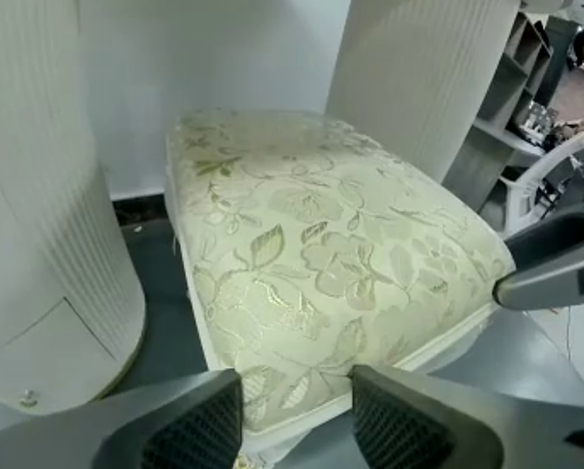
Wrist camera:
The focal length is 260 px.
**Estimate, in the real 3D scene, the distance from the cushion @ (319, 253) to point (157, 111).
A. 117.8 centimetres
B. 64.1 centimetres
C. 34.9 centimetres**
B.

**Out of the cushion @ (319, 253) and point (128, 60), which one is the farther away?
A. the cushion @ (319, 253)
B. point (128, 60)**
B.

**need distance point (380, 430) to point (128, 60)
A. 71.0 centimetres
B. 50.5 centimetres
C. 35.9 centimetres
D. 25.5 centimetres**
A.

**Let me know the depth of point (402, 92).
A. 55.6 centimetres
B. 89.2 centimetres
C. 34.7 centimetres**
C.

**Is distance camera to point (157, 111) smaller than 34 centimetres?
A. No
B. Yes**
A.

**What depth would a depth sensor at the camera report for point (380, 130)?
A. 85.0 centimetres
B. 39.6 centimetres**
B.

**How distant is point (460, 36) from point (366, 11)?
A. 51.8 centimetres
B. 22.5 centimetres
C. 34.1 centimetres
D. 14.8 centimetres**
D.

